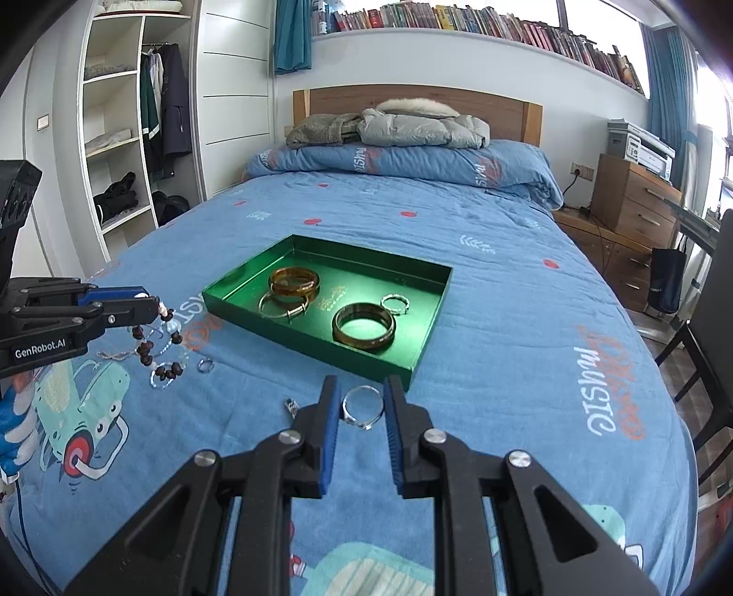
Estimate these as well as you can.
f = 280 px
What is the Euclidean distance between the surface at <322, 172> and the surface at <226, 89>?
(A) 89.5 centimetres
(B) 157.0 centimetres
A
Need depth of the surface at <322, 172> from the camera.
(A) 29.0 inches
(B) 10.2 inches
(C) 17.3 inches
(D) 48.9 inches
D
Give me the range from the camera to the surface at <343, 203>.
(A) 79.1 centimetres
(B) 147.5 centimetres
A
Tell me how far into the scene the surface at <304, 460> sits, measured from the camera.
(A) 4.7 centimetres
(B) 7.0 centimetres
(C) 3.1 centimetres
B
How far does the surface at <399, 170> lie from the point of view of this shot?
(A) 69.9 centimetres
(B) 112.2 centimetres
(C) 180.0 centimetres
B
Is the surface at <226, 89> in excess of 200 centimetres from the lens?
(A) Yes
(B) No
B
